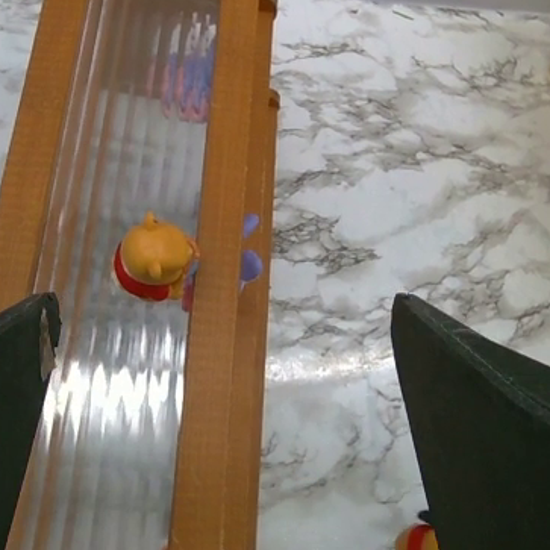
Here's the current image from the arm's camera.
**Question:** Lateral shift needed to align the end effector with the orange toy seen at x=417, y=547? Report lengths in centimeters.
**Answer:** right: 10.6

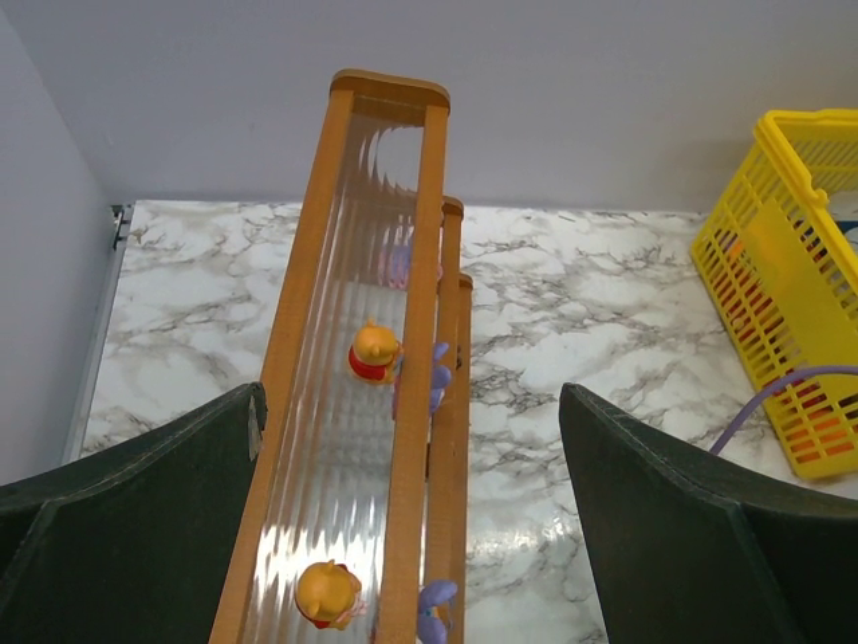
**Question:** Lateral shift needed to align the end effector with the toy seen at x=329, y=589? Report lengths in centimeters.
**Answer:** left: 3.9

